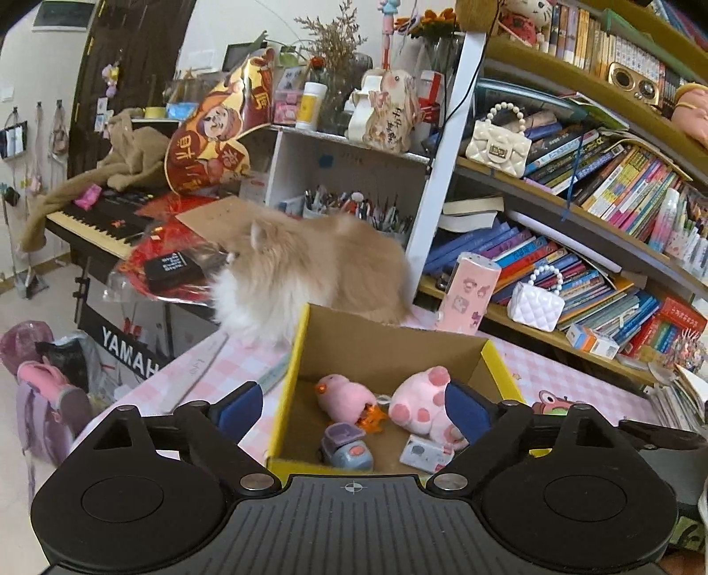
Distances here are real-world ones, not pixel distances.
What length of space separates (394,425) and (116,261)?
2.141 ft

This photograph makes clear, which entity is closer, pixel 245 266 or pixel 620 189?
pixel 245 266

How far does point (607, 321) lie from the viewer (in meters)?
0.648

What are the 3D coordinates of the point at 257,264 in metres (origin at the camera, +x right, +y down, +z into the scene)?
(-0.125, -0.053, 0.409)

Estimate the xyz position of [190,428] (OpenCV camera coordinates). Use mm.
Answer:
(-45, 33, 77)

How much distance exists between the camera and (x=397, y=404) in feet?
1.182

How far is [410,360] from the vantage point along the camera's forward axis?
0.408 metres

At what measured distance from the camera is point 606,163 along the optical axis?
53.0cm

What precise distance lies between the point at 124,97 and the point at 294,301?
1.700 meters

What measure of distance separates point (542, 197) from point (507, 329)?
324 mm

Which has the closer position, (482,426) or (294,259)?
(482,426)

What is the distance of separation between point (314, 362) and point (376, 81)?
1.717ft

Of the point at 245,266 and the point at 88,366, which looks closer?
the point at 245,266

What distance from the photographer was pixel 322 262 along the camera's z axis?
485 millimetres

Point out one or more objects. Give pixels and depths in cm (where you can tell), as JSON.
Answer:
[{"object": "cardboard box", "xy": [300, 354]}, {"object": "pink plush duck", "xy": [340, 396], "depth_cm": 35.4}, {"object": "purple toy car", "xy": [344, 447], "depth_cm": 29.9}, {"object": "pink plush pig", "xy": [420, 403], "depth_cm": 35.5}, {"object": "small white carton", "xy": [425, 451], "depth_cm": 33.0}, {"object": "keyboard", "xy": [88, 221], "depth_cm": 67.8}]

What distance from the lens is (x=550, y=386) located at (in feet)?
1.806

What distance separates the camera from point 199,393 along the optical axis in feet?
1.174

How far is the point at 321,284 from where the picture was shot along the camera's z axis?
475mm
